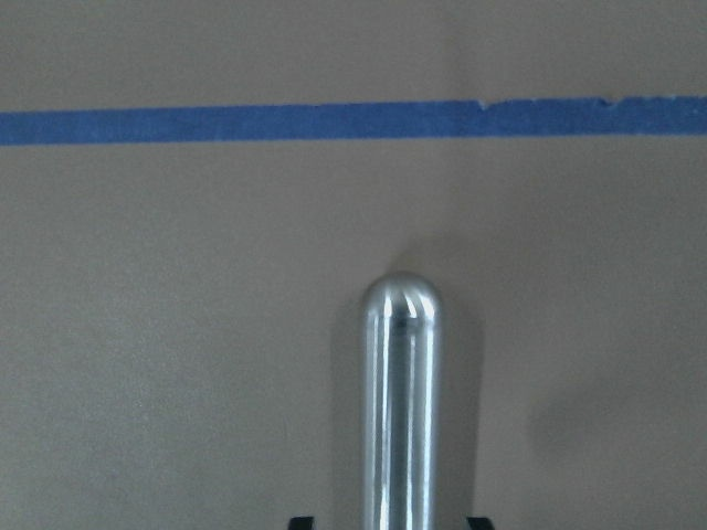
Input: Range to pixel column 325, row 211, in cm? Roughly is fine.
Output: 15
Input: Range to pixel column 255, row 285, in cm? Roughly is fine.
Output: 16
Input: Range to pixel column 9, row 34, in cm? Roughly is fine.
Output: 15
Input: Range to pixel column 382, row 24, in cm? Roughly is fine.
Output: 13
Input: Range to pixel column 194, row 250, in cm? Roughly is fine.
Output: 16
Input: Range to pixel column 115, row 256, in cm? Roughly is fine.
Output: 17
